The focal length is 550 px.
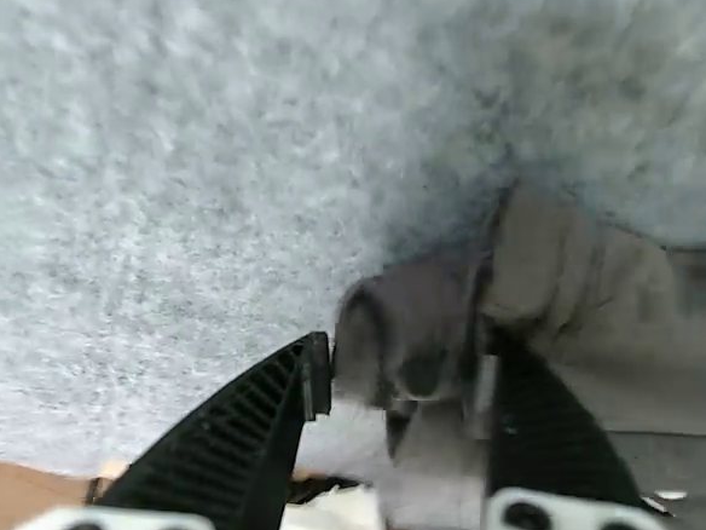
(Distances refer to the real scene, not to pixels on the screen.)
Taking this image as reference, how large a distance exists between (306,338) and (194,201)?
0.132ft

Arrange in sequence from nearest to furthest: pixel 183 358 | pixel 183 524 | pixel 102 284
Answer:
pixel 183 524 → pixel 102 284 → pixel 183 358

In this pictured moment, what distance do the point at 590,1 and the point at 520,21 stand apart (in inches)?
0.41

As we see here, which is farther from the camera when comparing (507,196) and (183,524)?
(507,196)

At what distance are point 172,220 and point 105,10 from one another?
50 mm

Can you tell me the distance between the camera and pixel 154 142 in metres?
0.113

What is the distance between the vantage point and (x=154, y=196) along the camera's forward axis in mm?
125

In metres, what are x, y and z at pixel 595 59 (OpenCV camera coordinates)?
(0.041, -0.034, 0.093)

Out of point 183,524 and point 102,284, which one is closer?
point 183,524

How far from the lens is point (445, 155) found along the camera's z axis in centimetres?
11.0

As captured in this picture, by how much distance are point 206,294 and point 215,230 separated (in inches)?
1.10

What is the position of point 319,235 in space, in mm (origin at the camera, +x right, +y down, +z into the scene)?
(-8, -7, 131)

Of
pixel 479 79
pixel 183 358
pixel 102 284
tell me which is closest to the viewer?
pixel 479 79

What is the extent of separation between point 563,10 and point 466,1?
15 millimetres

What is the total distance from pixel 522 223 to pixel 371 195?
1.26 inches

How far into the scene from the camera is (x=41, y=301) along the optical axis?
0.162m

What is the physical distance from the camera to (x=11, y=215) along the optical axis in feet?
0.437

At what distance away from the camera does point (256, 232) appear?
131 mm

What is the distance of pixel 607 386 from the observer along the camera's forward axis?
4.96 inches

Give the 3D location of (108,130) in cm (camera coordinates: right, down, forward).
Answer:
(-4.9, -2.7, 11.1)

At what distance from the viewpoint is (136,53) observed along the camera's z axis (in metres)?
0.098

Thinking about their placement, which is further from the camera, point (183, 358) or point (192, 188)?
point (183, 358)

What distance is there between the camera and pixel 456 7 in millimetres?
88
